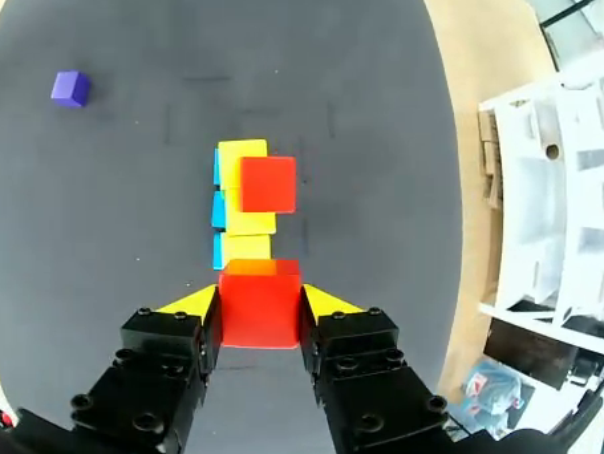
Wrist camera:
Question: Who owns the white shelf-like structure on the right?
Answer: I can't tell from the photo who owns it.

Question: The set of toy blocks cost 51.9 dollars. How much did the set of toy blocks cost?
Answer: 51.9 dollars

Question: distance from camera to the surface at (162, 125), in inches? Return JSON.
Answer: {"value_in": 9.1}

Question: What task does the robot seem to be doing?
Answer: It seems to be stacking or arranging coloured blocks with its gripper.

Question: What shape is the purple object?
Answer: The purple object is shaped like a cube.

